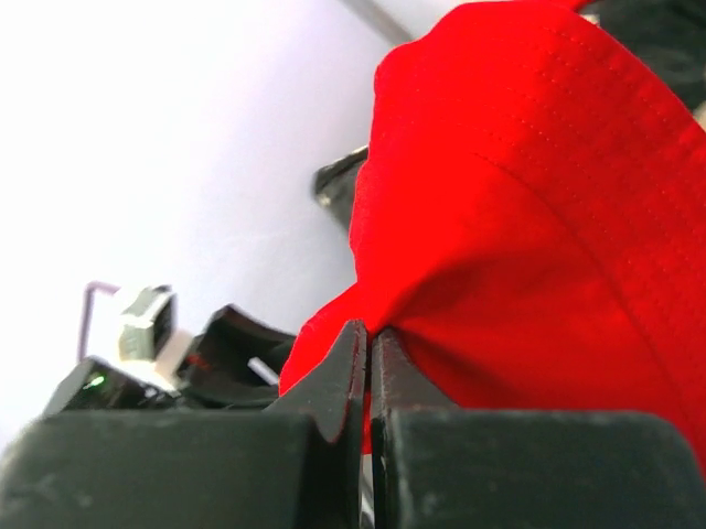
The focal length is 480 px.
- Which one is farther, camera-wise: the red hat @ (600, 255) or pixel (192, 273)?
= pixel (192, 273)
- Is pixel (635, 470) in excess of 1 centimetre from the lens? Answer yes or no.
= Yes.
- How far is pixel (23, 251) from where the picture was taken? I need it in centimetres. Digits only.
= 74.3
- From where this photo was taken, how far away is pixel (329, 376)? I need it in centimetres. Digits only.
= 9.5
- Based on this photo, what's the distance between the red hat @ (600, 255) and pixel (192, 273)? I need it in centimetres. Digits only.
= 77.8
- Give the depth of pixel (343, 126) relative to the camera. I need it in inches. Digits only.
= 33.9
